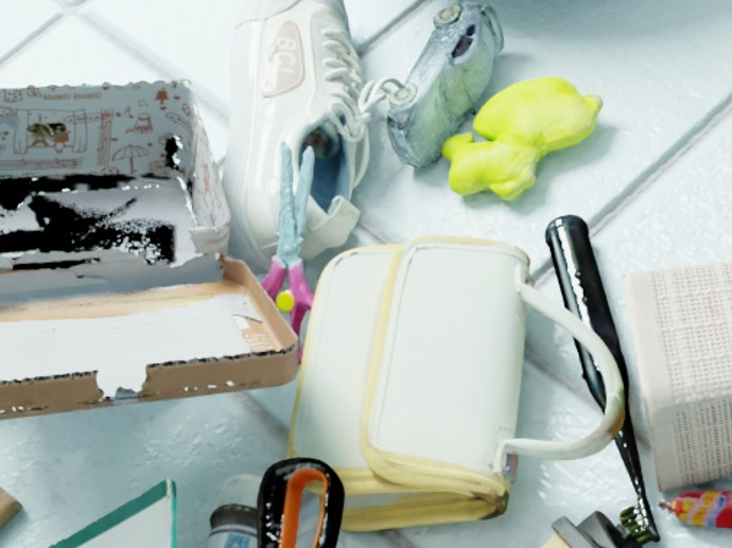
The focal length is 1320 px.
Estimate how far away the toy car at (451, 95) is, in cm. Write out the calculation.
Edge pixels: (488, 5), (402, 161)
True size across the line of sight ≈ 11.6 cm
Size in pixels = √((488 − 402)² + (161 − 5)²) = 178 px
Depth = focal length × true size ÷ size in pixels = 1320 × 11.6 ÷ 178 = 86.0 cm
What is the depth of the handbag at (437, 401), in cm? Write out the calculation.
Edge pixels: (295, 386), (625, 386)
True size across the line of sight ≈ 17.8 cm
Size in pixels = 625 − 295 = 330 px
Depth = focal length × true size ÷ size in pixels = 1320 × 17.8 ÷ 330 = 71.2 cm
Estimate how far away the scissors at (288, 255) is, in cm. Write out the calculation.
Edge pixels: (302, 150), (299, 343)
True size across the line of sight ≈ 11.4 cm
Size in pixels = √((302 − 299)² + (343 − 150)²) = 193 px
Depth = focal length × true size ÷ size in pixels = 1320 × 11.4 ÷ 193 = 78.0 cm
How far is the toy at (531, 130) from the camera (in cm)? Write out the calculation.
Edge pixels: (453, 192), (574, 87)
True size across the line of sight ≈ 10.1 cm
Size in pixels = √((574 − 453)² + (192 − 87)²) = 160 px
Depth = focal length × true size ÷ size in pixels = 1320 × 10.1 ÷ 160 = 83.3 cm
